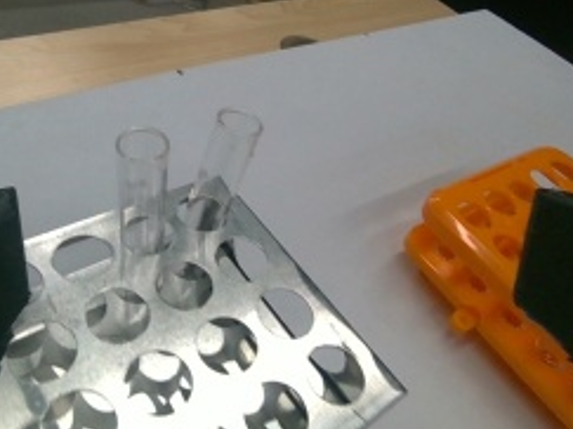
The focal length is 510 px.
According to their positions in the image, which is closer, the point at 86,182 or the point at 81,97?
the point at 86,182

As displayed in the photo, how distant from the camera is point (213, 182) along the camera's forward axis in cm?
17.4

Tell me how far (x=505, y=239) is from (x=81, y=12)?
5.475 feet

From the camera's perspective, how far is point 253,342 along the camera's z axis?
0.511 feet

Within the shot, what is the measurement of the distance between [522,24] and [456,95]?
89.8cm

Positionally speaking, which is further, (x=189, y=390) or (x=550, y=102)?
(x=550, y=102)

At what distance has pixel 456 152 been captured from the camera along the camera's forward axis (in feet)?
1.275

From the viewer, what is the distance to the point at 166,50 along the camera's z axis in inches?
16.10

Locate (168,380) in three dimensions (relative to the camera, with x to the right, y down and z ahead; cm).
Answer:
(-3.3, 4.6, 13.9)

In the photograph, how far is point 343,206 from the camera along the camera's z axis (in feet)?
1.039

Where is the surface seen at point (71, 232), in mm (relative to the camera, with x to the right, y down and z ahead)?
(-71, 6, 161)

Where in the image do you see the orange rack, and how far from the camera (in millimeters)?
[496, 269], 248 millimeters

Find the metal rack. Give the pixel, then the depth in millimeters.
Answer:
[213, 350], 150 millimeters

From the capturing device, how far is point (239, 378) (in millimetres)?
146

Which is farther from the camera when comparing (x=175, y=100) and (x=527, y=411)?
(x=175, y=100)

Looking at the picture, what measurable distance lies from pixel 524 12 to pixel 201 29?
38.58 inches

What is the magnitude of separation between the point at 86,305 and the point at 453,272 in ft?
0.634

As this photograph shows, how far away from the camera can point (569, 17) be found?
1112mm

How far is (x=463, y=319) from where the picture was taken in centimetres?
26.5
